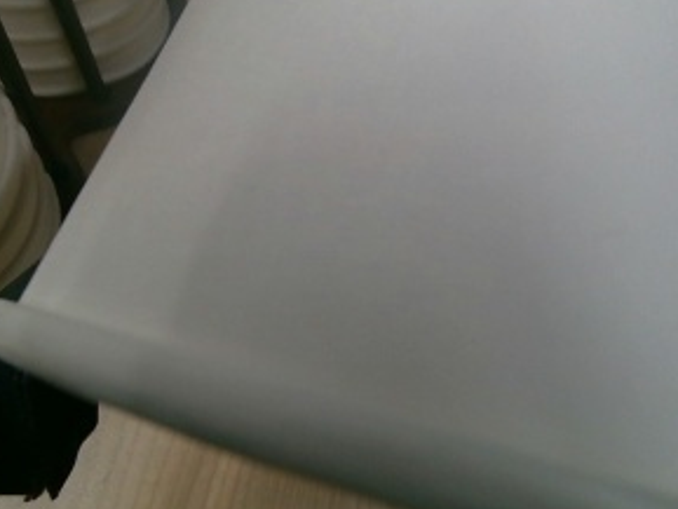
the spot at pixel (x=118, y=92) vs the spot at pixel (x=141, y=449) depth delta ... 31 mm.
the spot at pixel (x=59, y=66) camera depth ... 173 mm.
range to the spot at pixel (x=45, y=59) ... 169 mm.
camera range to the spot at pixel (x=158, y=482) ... 160 mm.
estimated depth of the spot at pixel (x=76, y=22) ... 155 mm.
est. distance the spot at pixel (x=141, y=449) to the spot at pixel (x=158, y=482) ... 12 mm.
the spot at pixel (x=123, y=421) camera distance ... 164 mm.
